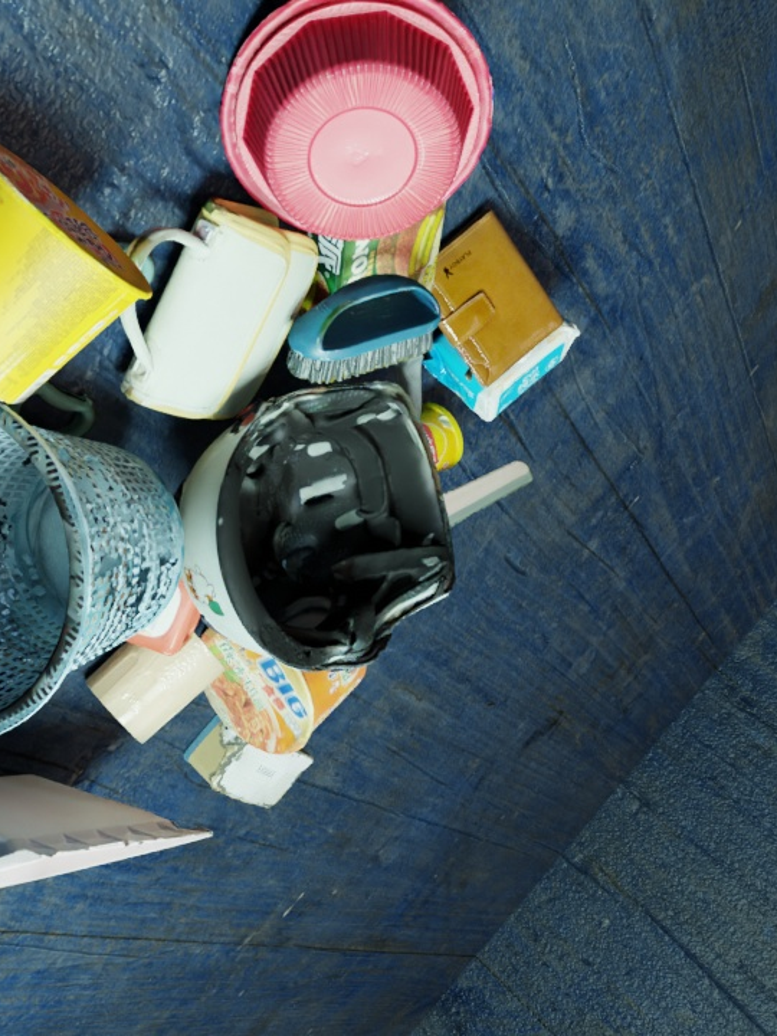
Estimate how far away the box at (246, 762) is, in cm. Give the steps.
Endpoints: (189, 746), (291, 786)
True span ≈ 12.4 cm
Span in the image = √((291 − 189)² + (786 − 746)²) = 110 px
Focal length ≈ 1320 px
Distance = focal length × true span / span in the image = 1320 × 12.4 / 110 = 148.8 cm
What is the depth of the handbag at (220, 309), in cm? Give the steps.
Endpoints: (220, 199), (220, 419)
True span ≈ 16.3 cm
Span in the image = 419 − 199 = 220 px
Distance = focal length × true span / span in the image = 1320 × 16.3 / 220 = 97.8 cm
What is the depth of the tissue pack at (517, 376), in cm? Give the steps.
Endpoints: (423, 362), (560, 362)
True span ≈ 13.4 cm
Span in the image = 560 − 423 = 137 px
Distance = focal length × true span / span in the image = 1320 × 13.4 / 137 = 129.1 cm
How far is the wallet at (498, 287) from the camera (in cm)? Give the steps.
Endpoints: (444, 246), (526, 354)
True span ≈ 12.5 cm
Span in the image = √((526 − 444)² + (354 − 246)²) = 136 px
Distance = focal length × true span / span in the image = 1320 × 12.5 / 136 = 121.3 cm
